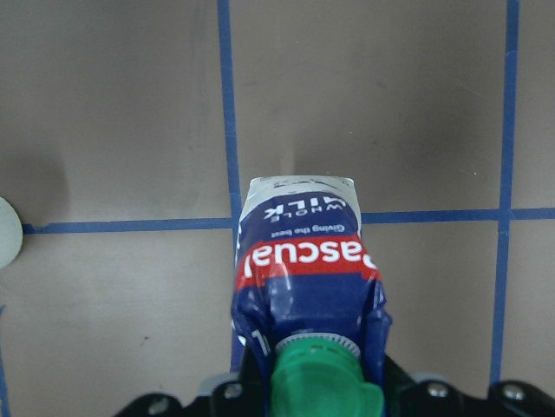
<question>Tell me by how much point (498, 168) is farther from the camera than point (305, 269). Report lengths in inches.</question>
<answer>7.7 inches</answer>
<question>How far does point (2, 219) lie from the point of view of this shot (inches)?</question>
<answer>13.7 inches</answer>
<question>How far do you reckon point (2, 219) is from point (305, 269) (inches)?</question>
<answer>12.5 inches</answer>
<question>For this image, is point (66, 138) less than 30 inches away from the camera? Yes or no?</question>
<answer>yes</answer>
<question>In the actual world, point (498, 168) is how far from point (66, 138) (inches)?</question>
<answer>15.0 inches</answer>
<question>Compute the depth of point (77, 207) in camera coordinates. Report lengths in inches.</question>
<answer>14.5 inches</answer>
